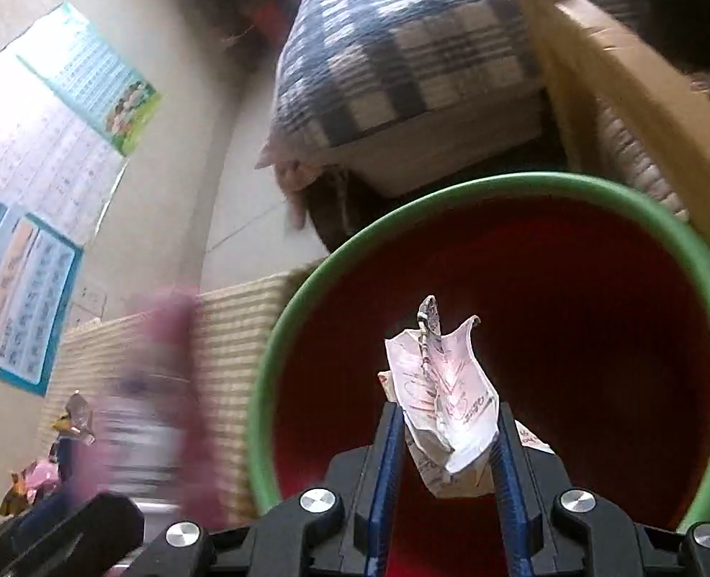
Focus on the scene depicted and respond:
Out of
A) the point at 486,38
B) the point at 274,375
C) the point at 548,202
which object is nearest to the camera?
the point at 548,202

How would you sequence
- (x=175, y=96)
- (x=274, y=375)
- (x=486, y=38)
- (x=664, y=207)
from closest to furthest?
(x=664, y=207) < (x=274, y=375) < (x=486, y=38) < (x=175, y=96)

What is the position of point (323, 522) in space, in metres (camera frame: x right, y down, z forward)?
(-0.008, 0.044, 0.076)

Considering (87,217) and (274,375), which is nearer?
(274,375)

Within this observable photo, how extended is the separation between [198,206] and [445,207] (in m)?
1.384

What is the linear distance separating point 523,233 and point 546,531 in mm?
204

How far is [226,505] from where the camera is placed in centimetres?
26.7

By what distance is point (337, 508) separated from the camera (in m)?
0.080

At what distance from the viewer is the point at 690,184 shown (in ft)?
0.447

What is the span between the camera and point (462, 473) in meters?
0.107

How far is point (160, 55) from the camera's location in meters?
1.542

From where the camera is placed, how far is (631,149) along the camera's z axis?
0.828 ft

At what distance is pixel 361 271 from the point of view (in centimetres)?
27.7

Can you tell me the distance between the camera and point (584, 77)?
21.7cm

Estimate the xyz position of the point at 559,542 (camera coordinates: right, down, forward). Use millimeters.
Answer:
(35, 47, 65)

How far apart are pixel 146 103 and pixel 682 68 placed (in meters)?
1.608

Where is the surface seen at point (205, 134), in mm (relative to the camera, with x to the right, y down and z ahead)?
(-627, -618, 1660)

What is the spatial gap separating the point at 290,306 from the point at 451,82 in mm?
245

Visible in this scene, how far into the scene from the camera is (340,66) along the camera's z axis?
370 millimetres

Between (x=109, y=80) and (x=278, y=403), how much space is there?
150.4 centimetres

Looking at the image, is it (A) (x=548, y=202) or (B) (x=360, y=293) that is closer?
(A) (x=548, y=202)

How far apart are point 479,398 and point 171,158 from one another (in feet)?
5.127
